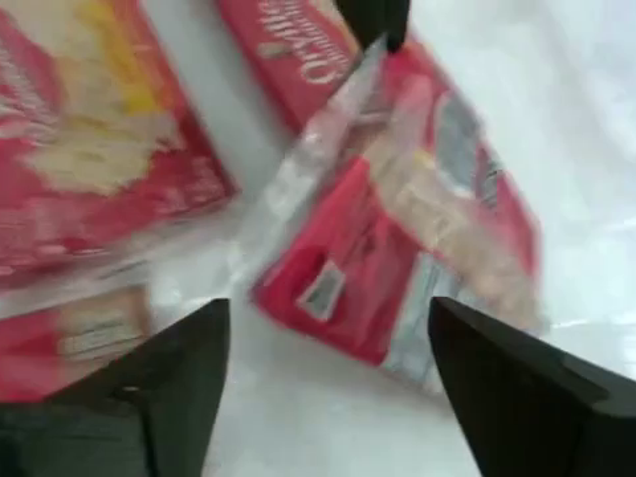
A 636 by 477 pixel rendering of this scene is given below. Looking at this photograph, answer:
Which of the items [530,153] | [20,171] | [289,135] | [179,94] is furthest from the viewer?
[530,153]

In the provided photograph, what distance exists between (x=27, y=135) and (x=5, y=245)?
1.63 inches

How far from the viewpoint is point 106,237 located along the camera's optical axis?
14.5 cm

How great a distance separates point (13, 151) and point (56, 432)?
142mm

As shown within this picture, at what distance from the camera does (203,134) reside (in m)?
0.175

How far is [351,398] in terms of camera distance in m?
0.172

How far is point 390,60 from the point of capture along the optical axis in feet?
0.386

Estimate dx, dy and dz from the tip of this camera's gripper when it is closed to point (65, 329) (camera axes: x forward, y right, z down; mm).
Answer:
(23, -85, 11)

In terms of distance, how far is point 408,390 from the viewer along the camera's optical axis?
182mm

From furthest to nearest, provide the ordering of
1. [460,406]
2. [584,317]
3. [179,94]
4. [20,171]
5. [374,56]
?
[584,317] → [179,94] → [20,171] → [374,56] → [460,406]

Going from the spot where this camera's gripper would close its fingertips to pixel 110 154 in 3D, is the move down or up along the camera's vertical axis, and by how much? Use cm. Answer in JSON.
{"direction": "up", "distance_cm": 5.1}

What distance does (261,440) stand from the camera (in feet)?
0.510

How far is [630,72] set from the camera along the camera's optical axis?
0.310m

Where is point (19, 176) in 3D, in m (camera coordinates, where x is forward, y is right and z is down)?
(0.140, -0.104, -0.021)

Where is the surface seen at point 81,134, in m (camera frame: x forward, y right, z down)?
(0.153, -0.089, -0.039)

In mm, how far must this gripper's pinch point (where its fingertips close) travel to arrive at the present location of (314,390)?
72

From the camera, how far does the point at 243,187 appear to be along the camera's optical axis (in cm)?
18.4

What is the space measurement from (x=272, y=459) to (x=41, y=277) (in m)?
0.103

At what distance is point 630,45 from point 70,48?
36.3 cm

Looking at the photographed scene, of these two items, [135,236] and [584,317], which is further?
[584,317]

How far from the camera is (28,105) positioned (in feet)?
0.487

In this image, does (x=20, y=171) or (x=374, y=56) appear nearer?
(x=374, y=56)

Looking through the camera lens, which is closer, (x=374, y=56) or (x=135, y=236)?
(x=374, y=56)

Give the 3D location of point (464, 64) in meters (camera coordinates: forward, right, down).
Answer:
(0.259, 0.086, -0.103)

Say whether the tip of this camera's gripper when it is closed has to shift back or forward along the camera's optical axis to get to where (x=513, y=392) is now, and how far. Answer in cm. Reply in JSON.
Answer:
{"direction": "back", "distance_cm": 3.5}

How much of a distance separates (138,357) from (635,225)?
290 mm

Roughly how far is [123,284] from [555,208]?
225 millimetres
